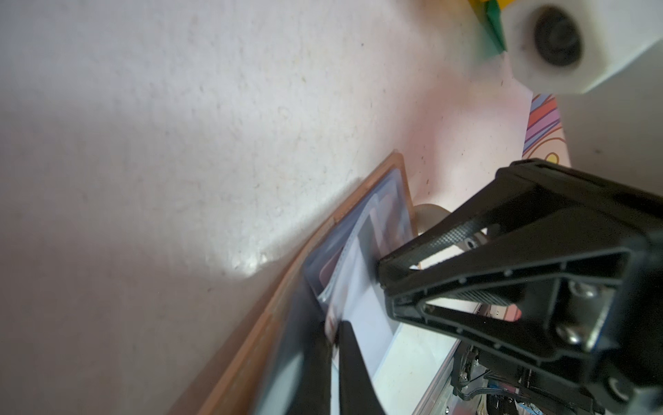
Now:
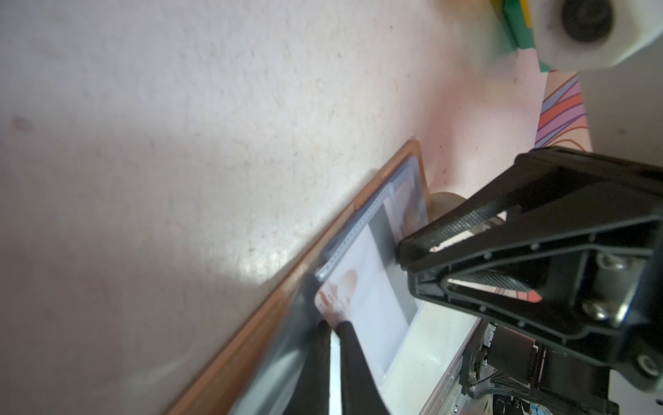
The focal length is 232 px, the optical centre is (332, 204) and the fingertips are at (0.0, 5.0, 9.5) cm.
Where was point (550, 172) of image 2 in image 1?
[527, 192]
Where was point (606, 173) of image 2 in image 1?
[580, 195]
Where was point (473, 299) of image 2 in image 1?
[449, 321]
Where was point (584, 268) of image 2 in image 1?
[557, 294]
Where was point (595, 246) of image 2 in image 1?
[567, 275]
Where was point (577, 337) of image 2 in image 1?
[551, 359]
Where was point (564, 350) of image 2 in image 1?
[539, 371]
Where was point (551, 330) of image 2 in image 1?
[526, 352]
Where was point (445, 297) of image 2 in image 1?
[422, 319]
